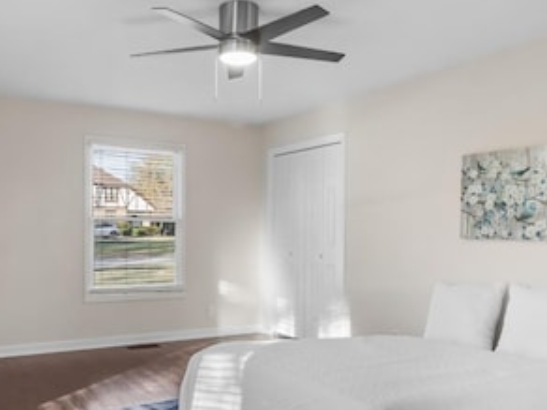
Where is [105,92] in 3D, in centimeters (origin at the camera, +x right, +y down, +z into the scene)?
(-159, -104, 514)

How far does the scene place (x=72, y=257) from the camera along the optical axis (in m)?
5.49

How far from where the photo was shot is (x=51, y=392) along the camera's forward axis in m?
3.96

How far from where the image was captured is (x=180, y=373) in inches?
183

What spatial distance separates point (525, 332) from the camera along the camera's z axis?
144 inches

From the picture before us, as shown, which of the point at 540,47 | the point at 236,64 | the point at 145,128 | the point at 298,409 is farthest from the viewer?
the point at 145,128

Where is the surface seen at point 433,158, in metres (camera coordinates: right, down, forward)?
(1.28, -0.37, 4.72)

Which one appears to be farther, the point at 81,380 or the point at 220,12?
the point at 81,380

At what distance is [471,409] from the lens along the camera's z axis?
259 centimetres

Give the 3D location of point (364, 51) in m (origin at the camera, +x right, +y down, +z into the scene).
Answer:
(0.64, -1.10, 4.22)

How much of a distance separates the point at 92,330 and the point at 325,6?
3957mm

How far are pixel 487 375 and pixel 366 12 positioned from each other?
2193mm

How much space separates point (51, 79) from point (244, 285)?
3.23 m

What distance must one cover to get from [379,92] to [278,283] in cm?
247

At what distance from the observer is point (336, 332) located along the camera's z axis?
5598 mm

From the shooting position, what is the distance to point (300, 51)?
3294 mm

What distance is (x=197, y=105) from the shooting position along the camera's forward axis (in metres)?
5.74

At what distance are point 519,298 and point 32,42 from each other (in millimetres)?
3738

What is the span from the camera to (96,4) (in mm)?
3220

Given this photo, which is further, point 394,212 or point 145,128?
point 145,128

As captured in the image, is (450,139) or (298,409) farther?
(450,139)

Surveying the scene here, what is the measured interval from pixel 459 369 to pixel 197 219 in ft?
12.5

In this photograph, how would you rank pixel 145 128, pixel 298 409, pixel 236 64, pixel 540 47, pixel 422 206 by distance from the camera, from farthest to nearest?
pixel 145 128, pixel 422 206, pixel 540 47, pixel 236 64, pixel 298 409
